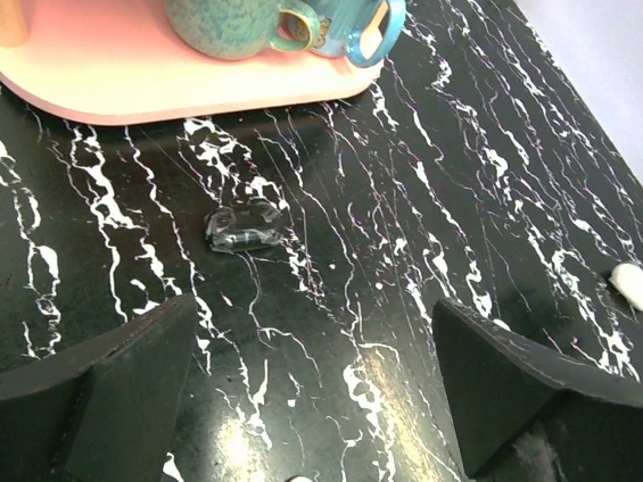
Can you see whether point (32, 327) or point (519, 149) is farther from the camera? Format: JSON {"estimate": "point (519, 149)"}
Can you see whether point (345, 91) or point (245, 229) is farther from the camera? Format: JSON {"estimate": "point (345, 91)"}
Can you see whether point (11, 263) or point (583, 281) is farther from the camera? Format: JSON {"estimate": "point (583, 281)"}
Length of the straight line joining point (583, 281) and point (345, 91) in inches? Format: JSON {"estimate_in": 14}
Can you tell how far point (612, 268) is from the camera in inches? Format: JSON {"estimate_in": 22}
